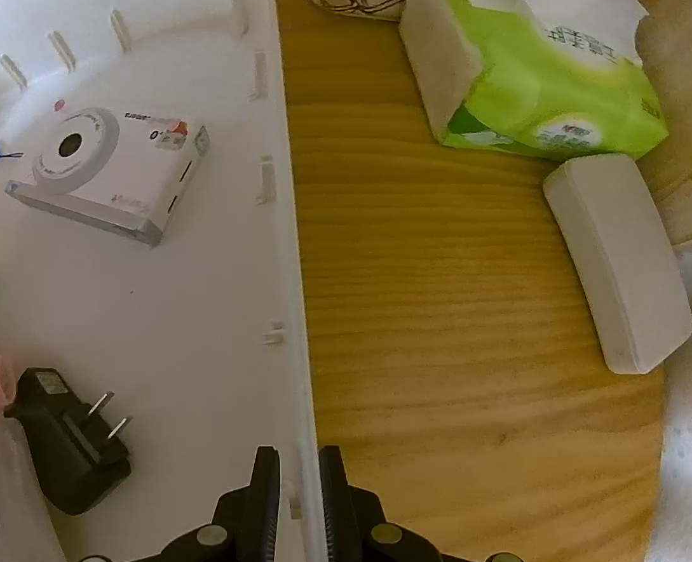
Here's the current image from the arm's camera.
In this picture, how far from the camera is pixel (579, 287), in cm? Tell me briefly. Roughly 18.0 centimetres from the viewpoint.
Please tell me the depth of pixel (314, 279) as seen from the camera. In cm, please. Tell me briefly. Around 16.1 centimetres.
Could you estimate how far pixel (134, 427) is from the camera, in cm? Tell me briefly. About 13.3 centimetres from the camera.
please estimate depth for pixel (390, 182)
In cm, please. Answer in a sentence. It's about 17.7 centimetres away.
